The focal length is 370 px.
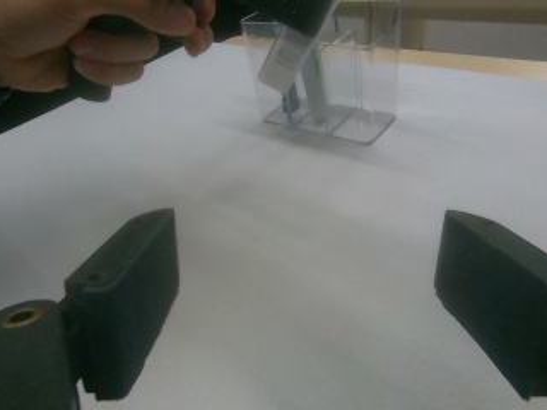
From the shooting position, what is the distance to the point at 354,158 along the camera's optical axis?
0.317m

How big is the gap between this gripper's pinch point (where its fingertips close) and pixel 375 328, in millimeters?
114

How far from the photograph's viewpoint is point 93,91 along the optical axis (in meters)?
0.217

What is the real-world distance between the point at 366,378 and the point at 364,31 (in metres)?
0.279

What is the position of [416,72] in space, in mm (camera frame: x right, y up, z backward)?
(163, 152, -423)

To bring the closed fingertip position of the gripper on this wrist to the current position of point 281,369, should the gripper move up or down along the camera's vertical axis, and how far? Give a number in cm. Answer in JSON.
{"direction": "down", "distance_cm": 7.8}

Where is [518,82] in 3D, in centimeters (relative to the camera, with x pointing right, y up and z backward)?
(24.5, 12.2, -36.9)

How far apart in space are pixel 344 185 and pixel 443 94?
6.83 inches

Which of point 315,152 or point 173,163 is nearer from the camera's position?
point 315,152

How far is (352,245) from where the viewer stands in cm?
24.4

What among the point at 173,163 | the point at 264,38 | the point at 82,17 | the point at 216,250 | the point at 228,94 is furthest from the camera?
the point at 228,94

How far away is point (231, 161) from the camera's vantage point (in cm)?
34.6

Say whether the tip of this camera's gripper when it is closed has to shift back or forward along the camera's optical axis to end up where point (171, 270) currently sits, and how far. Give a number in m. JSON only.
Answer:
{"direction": "back", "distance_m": 0.020}

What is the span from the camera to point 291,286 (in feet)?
0.747

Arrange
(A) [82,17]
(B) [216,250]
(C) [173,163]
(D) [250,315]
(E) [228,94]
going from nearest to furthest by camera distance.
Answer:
(A) [82,17], (D) [250,315], (B) [216,250], (C) [173,163], (E) [228,94]

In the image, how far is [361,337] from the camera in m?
0.195

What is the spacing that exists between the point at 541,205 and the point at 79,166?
1.335 feet

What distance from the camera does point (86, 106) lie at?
50.8 cm

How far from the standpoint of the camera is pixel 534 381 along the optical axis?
0.070 metres

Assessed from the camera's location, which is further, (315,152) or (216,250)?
(315,152)

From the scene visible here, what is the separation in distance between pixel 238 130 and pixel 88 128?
0.665 feet

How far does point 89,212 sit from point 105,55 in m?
0.165

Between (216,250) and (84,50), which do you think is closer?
(84,50)

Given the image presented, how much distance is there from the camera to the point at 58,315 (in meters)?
0.061

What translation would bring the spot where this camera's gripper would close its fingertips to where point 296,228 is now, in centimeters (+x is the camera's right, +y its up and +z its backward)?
(0.8, -1.0, -15.3)

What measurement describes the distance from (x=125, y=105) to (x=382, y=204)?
37.9cm

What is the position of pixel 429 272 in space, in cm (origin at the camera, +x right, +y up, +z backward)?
(9.2, -4.0, -21.9)
